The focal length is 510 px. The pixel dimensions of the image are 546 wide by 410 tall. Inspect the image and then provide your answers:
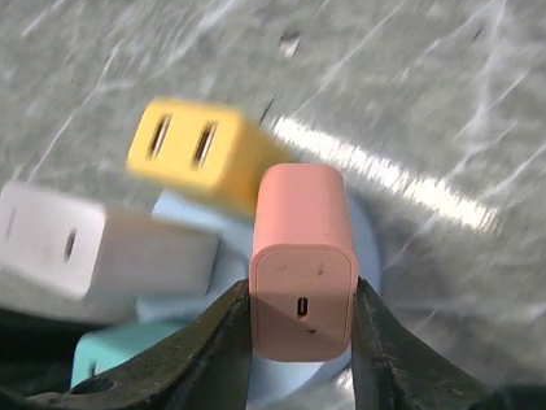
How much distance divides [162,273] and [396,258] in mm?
87

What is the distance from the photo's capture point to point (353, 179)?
210 millimetres

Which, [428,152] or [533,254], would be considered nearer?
[533,254]

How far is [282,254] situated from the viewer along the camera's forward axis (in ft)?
0.410

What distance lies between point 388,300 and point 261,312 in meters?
0.078

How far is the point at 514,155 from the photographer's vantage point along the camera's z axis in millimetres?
179

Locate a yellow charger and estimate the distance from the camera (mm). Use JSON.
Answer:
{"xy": [200, 149], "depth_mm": 156}

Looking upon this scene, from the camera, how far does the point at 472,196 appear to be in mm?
184

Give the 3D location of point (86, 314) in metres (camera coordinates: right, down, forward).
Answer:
(-0.098, 0.058, 0.275)

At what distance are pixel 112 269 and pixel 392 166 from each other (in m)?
0.111

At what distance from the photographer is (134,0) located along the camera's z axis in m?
0.292

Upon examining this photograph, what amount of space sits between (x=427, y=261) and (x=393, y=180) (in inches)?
1.37

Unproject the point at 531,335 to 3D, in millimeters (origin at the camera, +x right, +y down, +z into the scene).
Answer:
(89, 45, 167)

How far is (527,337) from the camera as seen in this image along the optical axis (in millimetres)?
167

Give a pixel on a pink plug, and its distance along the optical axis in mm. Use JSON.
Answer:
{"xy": [304, 262], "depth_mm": 126}

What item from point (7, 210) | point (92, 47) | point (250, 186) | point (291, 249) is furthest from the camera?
point (92, 47)

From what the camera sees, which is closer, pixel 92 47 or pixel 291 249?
pixel 291 249

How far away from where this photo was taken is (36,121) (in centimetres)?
31.9

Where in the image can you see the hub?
(368, 262)

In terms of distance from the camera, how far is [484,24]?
7.56 inches
